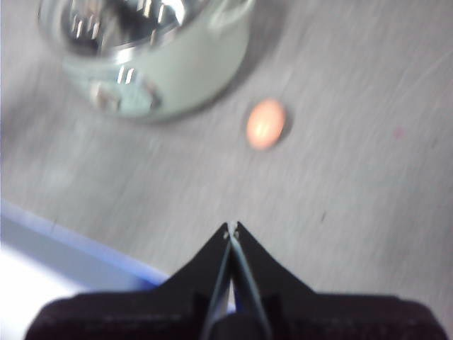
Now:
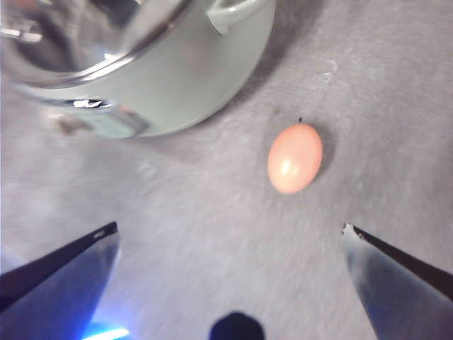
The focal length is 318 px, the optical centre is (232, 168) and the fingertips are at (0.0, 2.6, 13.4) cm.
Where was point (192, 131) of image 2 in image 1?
[191, 116]
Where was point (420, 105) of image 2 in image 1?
[345, 94]
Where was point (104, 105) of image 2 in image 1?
[137, 76]
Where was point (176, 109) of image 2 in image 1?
[186, 88]
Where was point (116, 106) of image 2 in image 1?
[144, 78]
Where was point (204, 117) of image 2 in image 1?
[202, 101]
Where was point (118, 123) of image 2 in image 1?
[141, 95]
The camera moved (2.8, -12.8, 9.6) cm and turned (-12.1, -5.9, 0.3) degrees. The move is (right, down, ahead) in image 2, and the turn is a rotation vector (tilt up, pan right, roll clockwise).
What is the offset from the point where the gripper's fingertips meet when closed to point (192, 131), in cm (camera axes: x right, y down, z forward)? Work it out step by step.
Same point in image 1: (191, 116)
Lens distortion: small
Without the rotation = (191, 116) rotated by (12.1, 5.9, -0.3) degrees = (222, 44)
Disparity in y = 44 − 131 = -87 px
Pixels from centre = 44 − 168 = -124 px
Depth = (focal length × move down − pixels from centre × move ahead) ÷ disparity = (318 × (-12.8) − (-124) × 9.6) ÷ (-87) = (-4070.4 − (-1190.4)) ÷ (-87) = -2880 ÷ (-87) = 33.1 cm
Right of the camera = (x − centre x) × depth ÷ focal length = (192 − 232) × 33.1 ÷ 318 = -4.2 cm
Down from the camera = (y − centre y) × depth ÷ focal length = (131 − 168) × 33.1 ÷ 318 = -3.9 cm
Offset = (right, down, depth) − fingertips = (-4.2, -3.9, 33.1) − (0.0, 2.6, 13.4) = (-4.2, -6.5, 19.7) cm
Between the fingers? no
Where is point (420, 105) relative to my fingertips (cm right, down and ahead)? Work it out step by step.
Same point in image 1: (345, 94)
Lens distortion: small
Without the rotation = (345, 94) rotated by (12.1, 5.9, -0.3) degrees = (394, 12)
Disparity in y = 12 − 105 = -93 px
Pixels from centre = 12 − 168 = -156 px
Depth = (focal length × move down − pixels from centre × move ahead) ÷ disparity = (318 × (-12.8) − (-156) × 9.6) ÷ (-93) = (-4070.4 − (-1497.6)) ÷ (-93) = -2572.8 ÷ (-93) = 27.7 cm
Right of the camera = (x − centre x) × depth ÷ focal length = (420 − 232) × 27.7 ÷ 318 = 16.4 cm
Down from the camera = (y − centre y) × depth ÷ focal length = (105 − 168) × 27.7 ÷ 318 = -5.5 cm
Offset = (right, down, depth) − fingertips = (16.4, -5.5, 27.7) − (0.0, 2.6, 13.4) = (16.4, -8.1, 14.3) cm
Between the fingers? no
